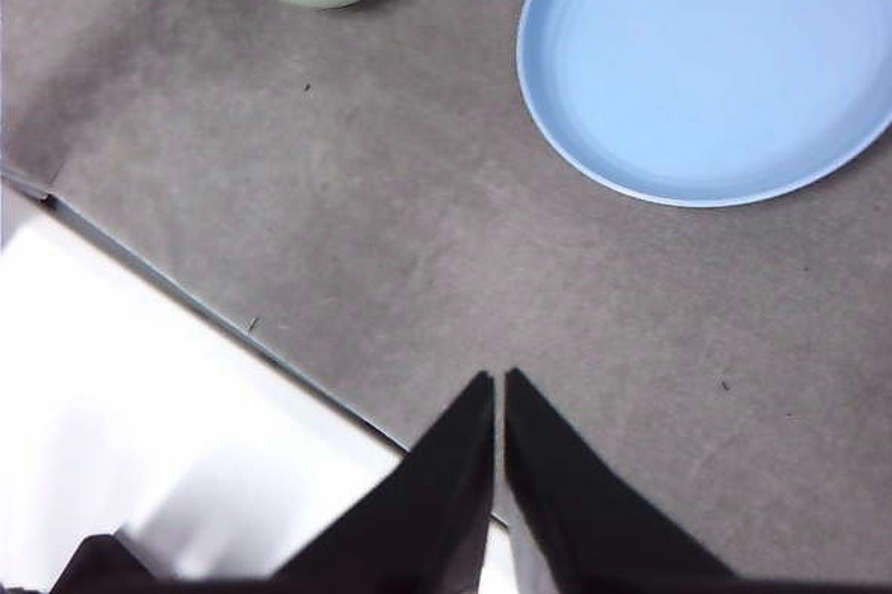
how far left-right is the blue plate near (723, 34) relative to the hand
Answer in centimetres. Roughly is fine. Reply in plain English.
12 cm right.
Measured only along the gripper's pointing direction, how far away from the fingertips is the blue plate? Answer in centimetres. Roughly is fine. Reply in plain English.
About 27 cm along the axis.
vertical distance from gripper axis to the blue plate (end-effector frame)? Answer in centimetres. Roughly is fine. Reply in plain English.
I'd say 4 cm up.
